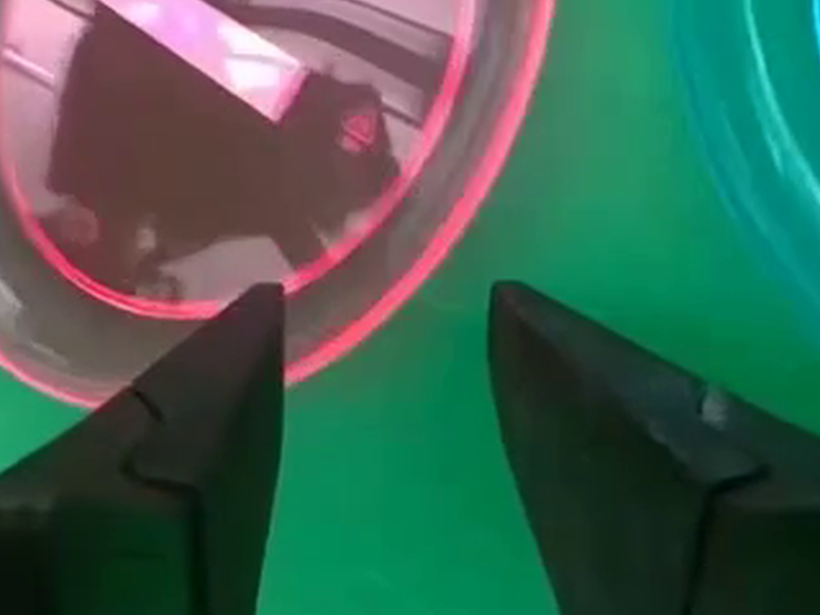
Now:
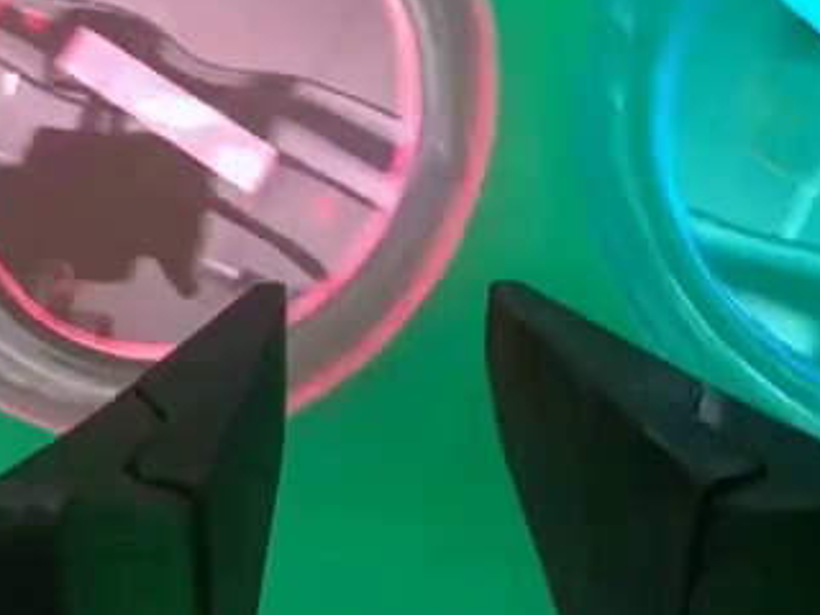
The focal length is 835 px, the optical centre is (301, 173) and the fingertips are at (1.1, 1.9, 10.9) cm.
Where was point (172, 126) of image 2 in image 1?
[206, 56]
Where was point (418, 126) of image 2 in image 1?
[474, 36]
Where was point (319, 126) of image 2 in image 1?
[354, 47]
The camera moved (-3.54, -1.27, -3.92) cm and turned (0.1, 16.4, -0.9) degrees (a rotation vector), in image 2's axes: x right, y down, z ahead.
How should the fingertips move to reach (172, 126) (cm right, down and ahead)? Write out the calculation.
Same point in image 1: (206, 56)
Lens distortion: small
Without the rotation = (206, 56) rotated by (-0.1, -16.4, 0.9) degrees = (-49, 45)
Parallax in x = -49 - 172 = -221 px
Pixels from centre = -49 - 301 = -350 px
Depth = (focal length * move right - pixels from centre * move ahead) / parallax = (835 * (-3.54) - (-350) * (-3.92)) / (-221) = (-2955.9 - 1372) / (-221) = -4327.9 / (-221) = 19.6 cm
Right of the camera = (x - centre x) * depth / focal length = (172 - 301) * 19.6 / 835 = -3.0 cm
Down from the camera = (y - centre y) * depth / focal length = (126 - 173) * 19.6 / 835 = -1.1 cm
From the fingertips = (right, down, depth) - fingertips = (-3.0, -1.1, 19.6) - (1.1, 1.9, 10.9) = (-4.1, -3.0, 8.7) cm
Would closing now pinch that exact spot? no
